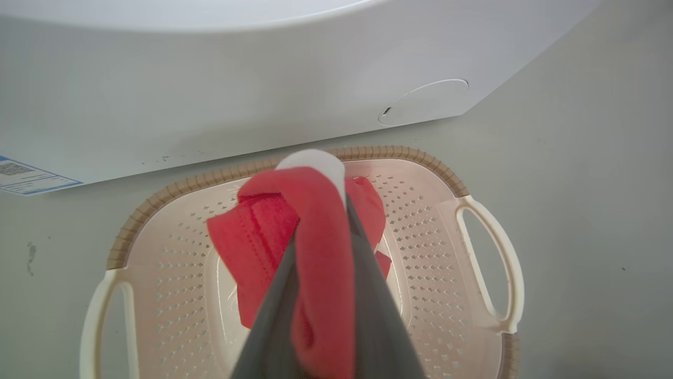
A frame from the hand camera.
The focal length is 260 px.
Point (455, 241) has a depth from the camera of 268 millimetres.
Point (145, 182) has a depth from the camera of 348 millimetres.
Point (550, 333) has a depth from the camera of 364 millimetres.
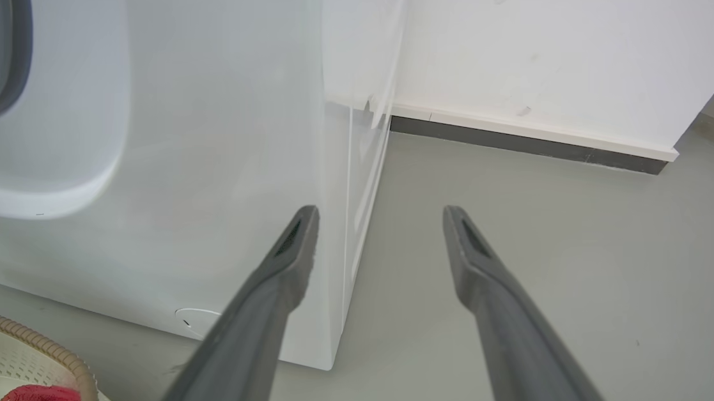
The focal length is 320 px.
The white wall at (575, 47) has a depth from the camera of 583 millimetres.
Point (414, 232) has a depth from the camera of 569 millimetres.
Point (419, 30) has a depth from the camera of 646 millimetres.
